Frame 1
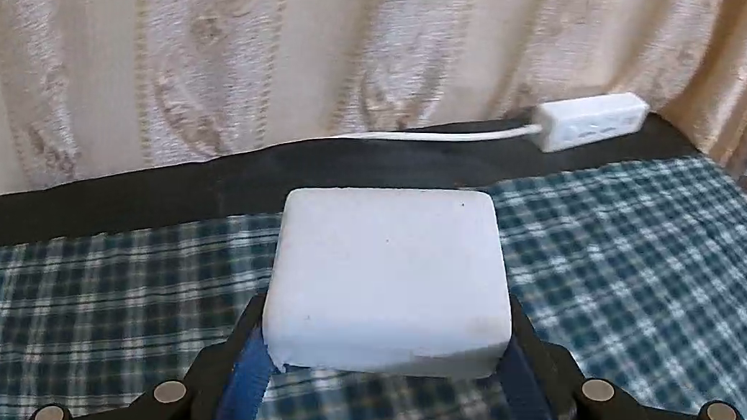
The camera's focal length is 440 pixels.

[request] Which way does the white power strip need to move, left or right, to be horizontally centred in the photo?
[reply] Left
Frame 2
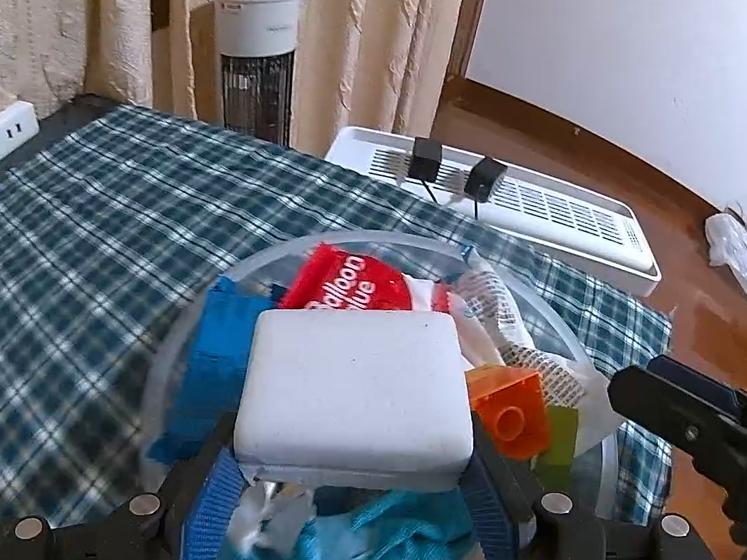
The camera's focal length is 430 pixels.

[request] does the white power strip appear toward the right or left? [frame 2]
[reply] Left
